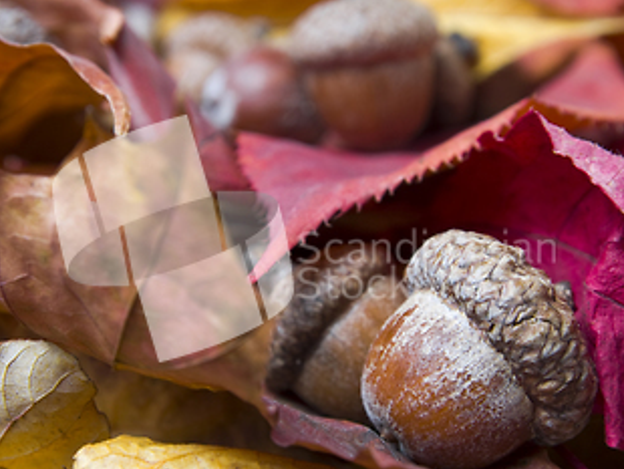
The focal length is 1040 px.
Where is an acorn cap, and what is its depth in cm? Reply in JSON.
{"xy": [516, 323], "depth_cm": 8.0}
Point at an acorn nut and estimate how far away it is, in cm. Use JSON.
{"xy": [478, 357], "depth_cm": 8.1}
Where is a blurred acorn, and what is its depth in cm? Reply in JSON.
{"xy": [367, 61], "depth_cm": 11.0}
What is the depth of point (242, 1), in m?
0.145
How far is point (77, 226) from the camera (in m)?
0.088
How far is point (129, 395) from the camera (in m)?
0.091
